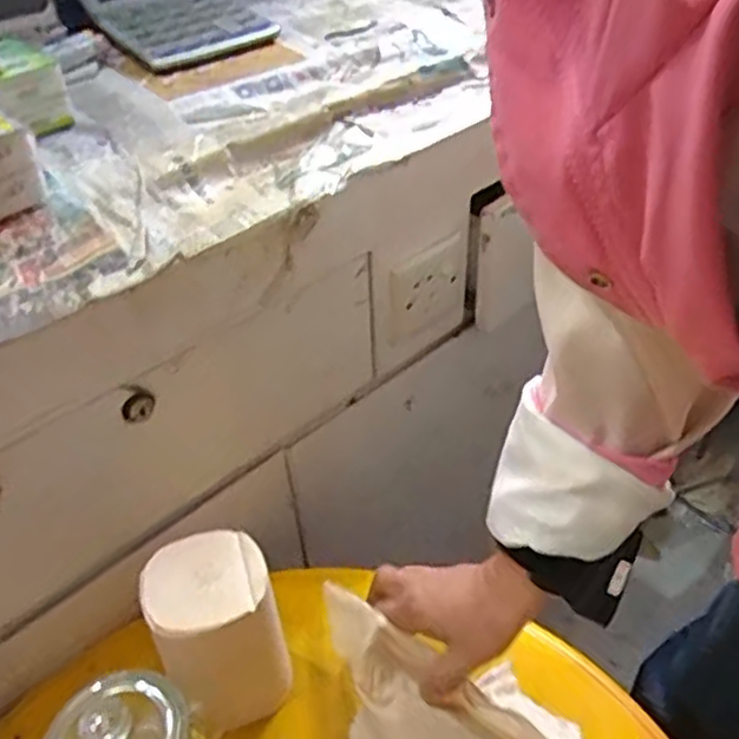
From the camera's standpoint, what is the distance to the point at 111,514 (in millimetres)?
584

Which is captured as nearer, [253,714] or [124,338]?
[124,338]

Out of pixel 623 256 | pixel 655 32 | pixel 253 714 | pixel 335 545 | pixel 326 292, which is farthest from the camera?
pixel 335 545

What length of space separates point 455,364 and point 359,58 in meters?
0.332

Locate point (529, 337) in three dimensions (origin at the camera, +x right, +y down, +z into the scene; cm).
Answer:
(18.5, -3.8, 87.7)

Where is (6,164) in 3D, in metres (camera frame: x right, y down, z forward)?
(-0.237, -0.134, 0.506)

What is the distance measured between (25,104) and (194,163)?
0.127 metres

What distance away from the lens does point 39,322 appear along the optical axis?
1.549ft

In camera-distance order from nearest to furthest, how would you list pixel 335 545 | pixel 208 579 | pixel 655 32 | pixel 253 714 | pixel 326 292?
pixel 655 32 < pixel 208 579 < pixel 253 714 < pixel 326 292 < pixel 335 545

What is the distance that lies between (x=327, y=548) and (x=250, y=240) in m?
0.382

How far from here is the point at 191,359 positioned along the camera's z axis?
1.860 ft

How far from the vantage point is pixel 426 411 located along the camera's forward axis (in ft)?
2.758

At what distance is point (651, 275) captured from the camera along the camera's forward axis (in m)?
0.268

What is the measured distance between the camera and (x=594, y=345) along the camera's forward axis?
1.420 ft

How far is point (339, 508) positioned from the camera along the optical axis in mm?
803

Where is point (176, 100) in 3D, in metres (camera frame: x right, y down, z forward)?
(-0.159, -0.222, 0.633)

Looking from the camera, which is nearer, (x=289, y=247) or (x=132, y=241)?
(x=132, y=241)

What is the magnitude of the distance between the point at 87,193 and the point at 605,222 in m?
0.402

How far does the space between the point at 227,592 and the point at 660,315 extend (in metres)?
0.336

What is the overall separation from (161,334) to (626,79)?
0.380 m

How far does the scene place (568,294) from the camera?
43.1cm

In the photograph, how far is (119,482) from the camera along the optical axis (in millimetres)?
573
